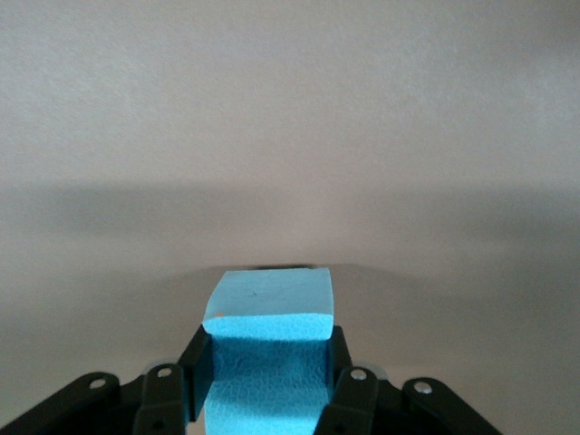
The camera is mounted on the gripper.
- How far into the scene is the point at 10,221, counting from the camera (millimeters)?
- The point at 10,221 sits about 220 mm away.
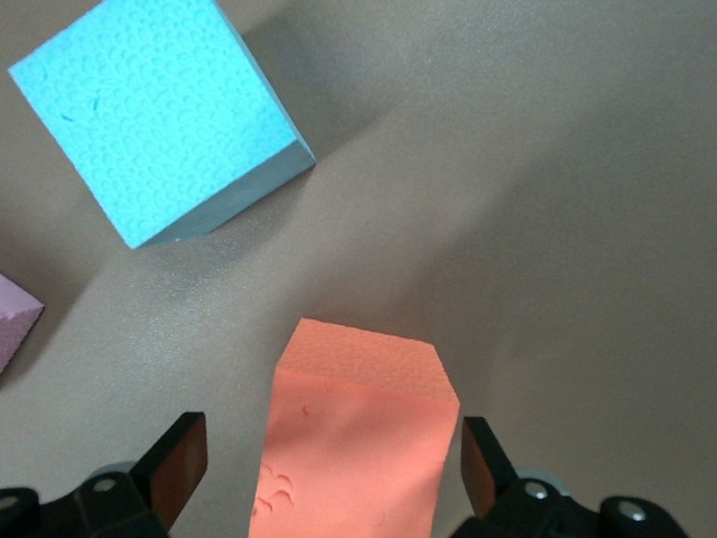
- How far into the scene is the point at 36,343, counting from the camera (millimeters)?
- The point at 36,343 sits about 195 mm away.
